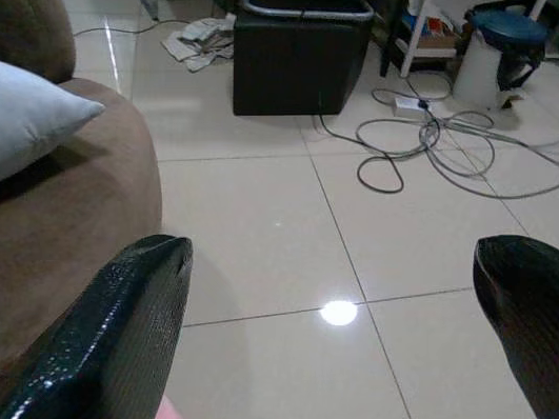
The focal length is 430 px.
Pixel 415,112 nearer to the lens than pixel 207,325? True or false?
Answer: False
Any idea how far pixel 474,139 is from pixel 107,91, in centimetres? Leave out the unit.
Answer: 115.7
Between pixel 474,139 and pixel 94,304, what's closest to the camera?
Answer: pixel 94,304
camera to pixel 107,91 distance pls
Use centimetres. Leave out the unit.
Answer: 86.3
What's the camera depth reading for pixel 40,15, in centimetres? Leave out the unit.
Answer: 78.9
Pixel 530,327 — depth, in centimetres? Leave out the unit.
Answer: 7.9
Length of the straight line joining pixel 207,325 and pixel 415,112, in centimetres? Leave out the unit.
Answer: 104.8
